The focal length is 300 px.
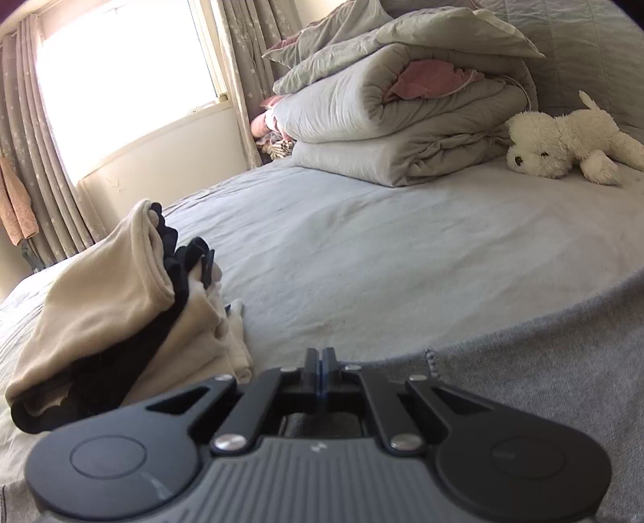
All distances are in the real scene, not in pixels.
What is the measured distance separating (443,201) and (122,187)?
2238 millimetres

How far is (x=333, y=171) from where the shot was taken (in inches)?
25.52

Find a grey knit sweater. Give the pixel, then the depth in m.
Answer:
[523,382], 0.125 m

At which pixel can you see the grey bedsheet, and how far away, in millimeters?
(382,262), 273 millimeters

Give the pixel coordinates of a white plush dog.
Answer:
[564, 141]

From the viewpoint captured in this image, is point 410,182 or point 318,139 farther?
point 318,139

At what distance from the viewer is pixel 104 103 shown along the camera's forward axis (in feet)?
5.02

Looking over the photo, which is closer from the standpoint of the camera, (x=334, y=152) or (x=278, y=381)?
(x=278, y=381)

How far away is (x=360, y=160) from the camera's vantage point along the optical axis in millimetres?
510

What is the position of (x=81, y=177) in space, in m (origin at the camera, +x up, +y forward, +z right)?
(0.786, 1.617, -1.753)

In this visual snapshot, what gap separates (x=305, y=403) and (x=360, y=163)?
1.617ft

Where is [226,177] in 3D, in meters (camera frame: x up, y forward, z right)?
(0.769, 2.025, -0.664)

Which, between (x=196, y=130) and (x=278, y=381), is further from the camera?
(x=196, y=130)

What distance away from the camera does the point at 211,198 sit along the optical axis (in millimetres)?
864

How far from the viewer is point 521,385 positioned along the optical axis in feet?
0.41

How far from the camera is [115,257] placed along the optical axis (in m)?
0.18

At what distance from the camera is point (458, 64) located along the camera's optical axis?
0.40 meters

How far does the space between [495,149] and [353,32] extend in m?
0.40

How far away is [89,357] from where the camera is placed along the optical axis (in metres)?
0.14

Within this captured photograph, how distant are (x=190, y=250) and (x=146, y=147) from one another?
2.14 metres
